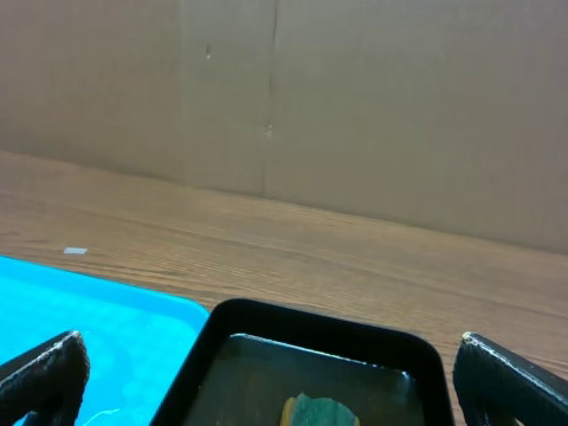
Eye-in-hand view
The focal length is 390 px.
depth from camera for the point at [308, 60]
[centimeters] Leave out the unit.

55.3

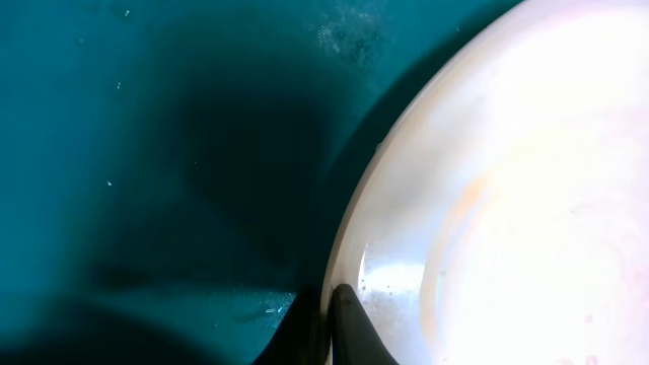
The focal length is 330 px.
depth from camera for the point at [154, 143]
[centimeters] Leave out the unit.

8.5

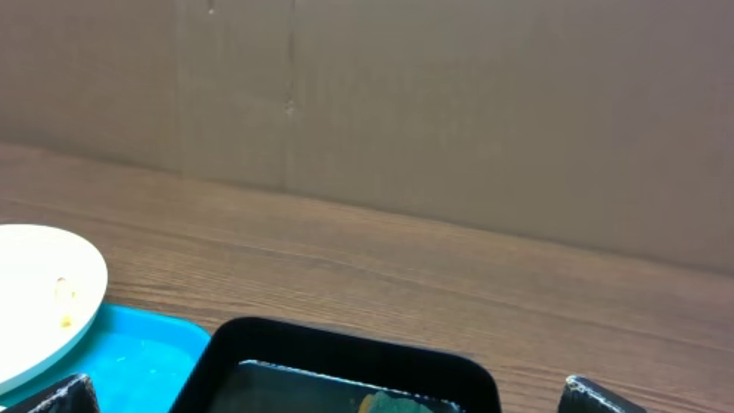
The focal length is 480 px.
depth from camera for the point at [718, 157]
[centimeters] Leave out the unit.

56.9

